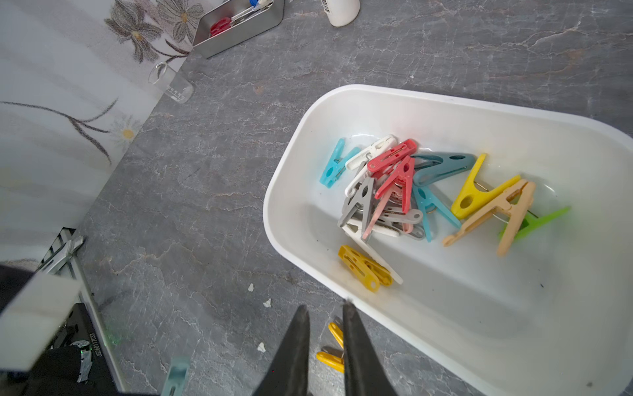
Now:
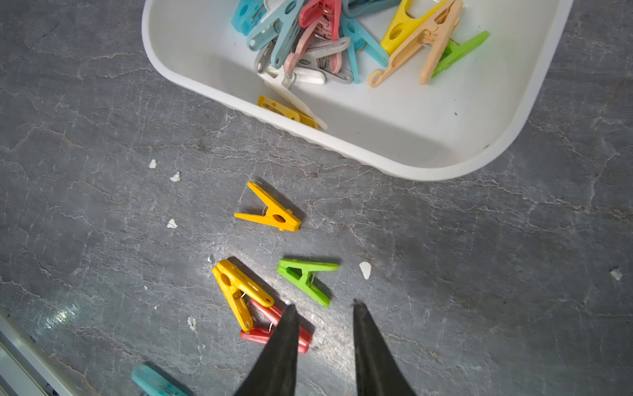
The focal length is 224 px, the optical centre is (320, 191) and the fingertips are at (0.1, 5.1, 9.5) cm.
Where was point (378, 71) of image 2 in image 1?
[451, 236]
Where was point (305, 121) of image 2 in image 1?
[381, 274]
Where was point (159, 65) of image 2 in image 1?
[271, 237]
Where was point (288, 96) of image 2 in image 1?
[365, 248]
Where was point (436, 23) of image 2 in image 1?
[509, 203]
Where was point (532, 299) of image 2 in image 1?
out of view
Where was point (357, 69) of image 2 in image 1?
[429, 226]
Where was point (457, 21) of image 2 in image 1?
[532, 200]
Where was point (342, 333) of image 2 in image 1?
out of view
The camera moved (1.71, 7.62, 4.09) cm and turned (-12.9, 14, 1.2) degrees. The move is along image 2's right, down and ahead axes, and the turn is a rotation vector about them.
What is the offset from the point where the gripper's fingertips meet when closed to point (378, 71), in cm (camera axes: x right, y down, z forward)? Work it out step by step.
In image 1: (451, 236)
Lens distortion: small, but non-square pixels can throw off triangulation
Estimated depth ≈ 18.1 cm
Right of the camera ≈ 4.6 cm
Down from the camera ≈ -9.1 cm
Offset = (right, down, depth) - fingertips = (4.6, -9.1, 18.1) - (0.1, 5.1, 9.5) = (4.5, -14.2, 8.6) cm
Between the fingers? no
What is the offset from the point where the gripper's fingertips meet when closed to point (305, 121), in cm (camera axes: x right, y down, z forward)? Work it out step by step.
In image 1: (381, 274)
Lens distortion: small, but non-square pixels can throw off triangulation
Estimated depth ≈ 18.7 cm
Right of the camera ≈ -1.3 cm
Down from the camera ≈ -5.5 cm
Offset = (right, down, depth) - fingertips = (-1.3, -5.5, 18.7) - (0.1, 5.1, 9.5) = (-1.4, -10.6, 9.2) cm
Between the fingers? no
